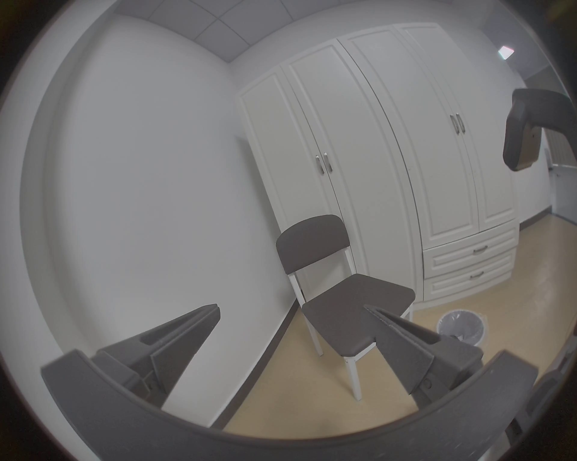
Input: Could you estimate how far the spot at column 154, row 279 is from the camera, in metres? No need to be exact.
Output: About 0.47 metres
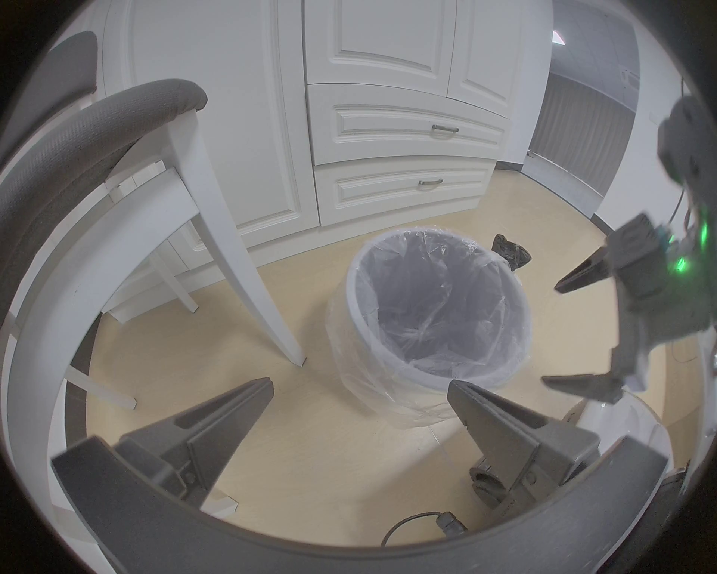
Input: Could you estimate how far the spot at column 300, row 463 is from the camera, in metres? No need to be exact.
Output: About 0.26 metres
